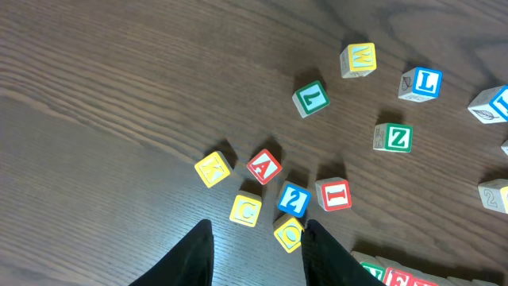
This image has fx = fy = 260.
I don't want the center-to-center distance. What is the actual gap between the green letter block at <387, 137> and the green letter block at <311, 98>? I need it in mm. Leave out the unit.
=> 65
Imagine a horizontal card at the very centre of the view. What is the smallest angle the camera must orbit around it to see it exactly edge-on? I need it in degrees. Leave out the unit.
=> 89
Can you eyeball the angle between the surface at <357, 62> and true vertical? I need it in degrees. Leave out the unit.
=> 88
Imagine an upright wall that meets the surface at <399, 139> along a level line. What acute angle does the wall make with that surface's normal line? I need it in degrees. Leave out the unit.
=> 1
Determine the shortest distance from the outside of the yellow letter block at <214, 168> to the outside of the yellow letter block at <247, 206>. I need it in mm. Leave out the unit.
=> 23
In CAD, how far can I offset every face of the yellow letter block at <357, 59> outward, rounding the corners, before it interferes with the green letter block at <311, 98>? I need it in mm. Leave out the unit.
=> 35
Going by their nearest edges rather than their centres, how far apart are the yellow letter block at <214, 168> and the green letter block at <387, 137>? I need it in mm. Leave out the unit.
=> 168
